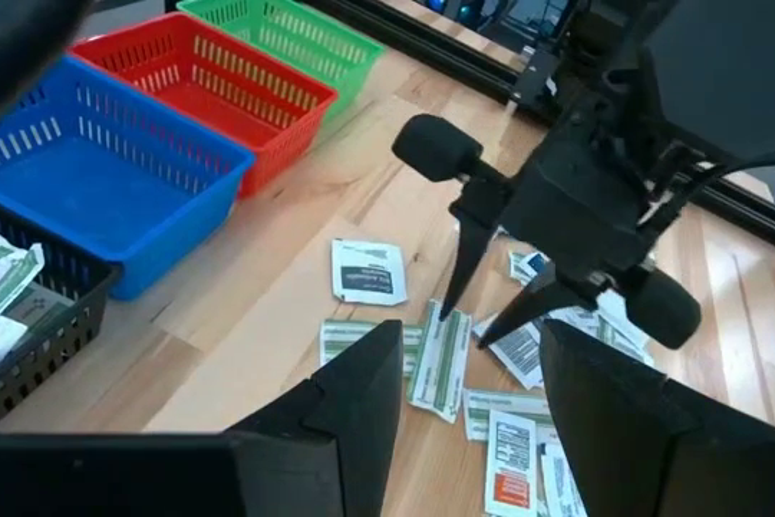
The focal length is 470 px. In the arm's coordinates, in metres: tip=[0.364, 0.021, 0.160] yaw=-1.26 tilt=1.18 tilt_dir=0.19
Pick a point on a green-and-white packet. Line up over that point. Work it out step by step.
Green-and-white packet: pixel (437, 379)
Spot straight below the gripper: below the image
Offset right in the image ≈ 0.041 m
Offset up in the image ≈ 0.098 m
Image right, in the arm's axes = (cos(yaw), sin(yaw)) = (cos(-1.26), sin(-1.26)) = (0.306, -0.952)
Image up, in the arm's axes = (-sin(yaw), cos(yaw)) = (0.952, 0.306)
Move = offset right × image right + offset up × image up = 0.041 × (0.306, -0.952) + 0.098 × (0.952, 0.306) = (0.106, -0.009) m
Goal = tip + move = (0.364, 0.021) + (0.106, -0.009) = (0.470, 0.012) m
Distance to move = √(0.106² + (-0.009)²) = 0.106 m
Already lined up (within 0.02 m)? 0.106 ≥ 0.02, so no
